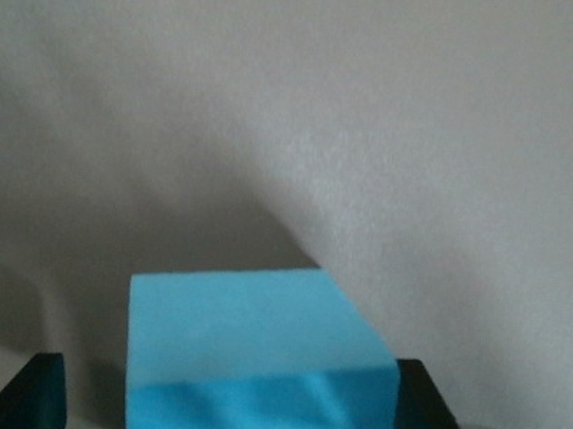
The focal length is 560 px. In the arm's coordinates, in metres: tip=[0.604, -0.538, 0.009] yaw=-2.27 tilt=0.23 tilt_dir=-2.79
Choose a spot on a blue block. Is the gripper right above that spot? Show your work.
Blue block: pixel (253, 401)
Where the gripper would land: (229, 386)
Offset right in the image ≈ 0.000 m
Offset up in the image ≈ 0.023 m (measured parallel to the ground, though from here the point appears below the landing spot)
Image right, in the arm's axes = (cos(yaw), sin(yaw)) = (cos(-2.27), sin(-2.27)) = (-0.644, -0.765)
Image up, in the arm's axes = (-sin(yaw), cos(yaw)) = (0.765, -0.644)
Move = offset right × image right + offset up × image up = 0.000 × (-0.644, -0.765) + 0.023 × (0.765, -0.644) = (0.018, -0.015) m
Goal = tip + move = (0.604, -0.538) + (0.018, -0.015) = (0.622, -0.553) m
Distance to move = √(0.018² + (-0.015)²) = 0.023 m
Lined up (within 0.02 m)? 0.023 ≥ 0.02, so no
